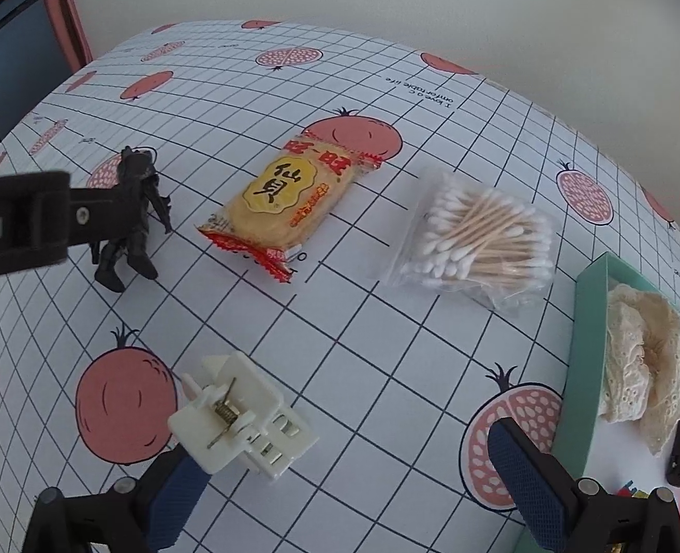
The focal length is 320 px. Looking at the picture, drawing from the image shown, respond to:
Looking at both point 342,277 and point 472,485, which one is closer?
point 472,485

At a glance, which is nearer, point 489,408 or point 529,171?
point 489,408

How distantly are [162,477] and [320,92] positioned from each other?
0.278m

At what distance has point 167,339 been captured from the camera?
13.8 centimetres

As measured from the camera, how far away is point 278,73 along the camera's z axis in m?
0.264

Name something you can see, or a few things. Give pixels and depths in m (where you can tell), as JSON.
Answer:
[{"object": "white clip", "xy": [239, 421]}, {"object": "tray", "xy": [589, 333], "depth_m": 0.127}]

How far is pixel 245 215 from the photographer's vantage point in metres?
0.141

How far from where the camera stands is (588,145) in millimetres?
242

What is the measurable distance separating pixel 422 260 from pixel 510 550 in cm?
14.8

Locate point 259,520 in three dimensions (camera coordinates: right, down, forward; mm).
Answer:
(-36, 100, 101)

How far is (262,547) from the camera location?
0.311 feet

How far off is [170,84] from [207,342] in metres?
0.309

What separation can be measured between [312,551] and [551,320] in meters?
0.169

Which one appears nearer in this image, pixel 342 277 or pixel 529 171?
pixel 342 277

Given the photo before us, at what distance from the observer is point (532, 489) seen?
0.062 metres

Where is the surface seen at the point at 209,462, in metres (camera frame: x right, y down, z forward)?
(-0.039, 0.052, 0.075)

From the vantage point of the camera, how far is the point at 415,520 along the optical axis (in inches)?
4.03

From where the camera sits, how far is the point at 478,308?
0.493 ft
